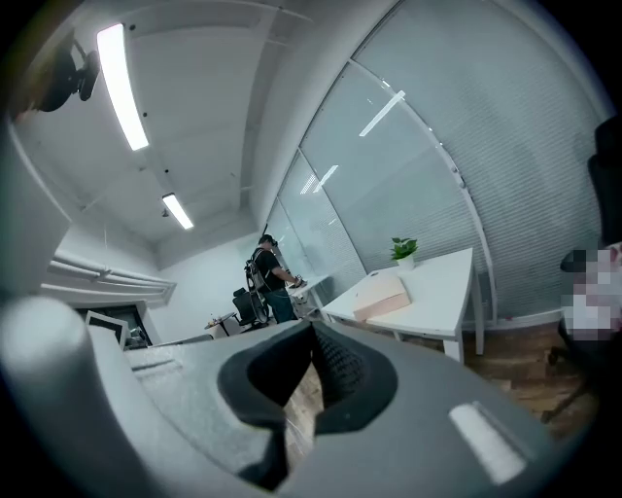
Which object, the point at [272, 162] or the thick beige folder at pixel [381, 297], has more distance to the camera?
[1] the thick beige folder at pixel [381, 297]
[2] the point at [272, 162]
[2]
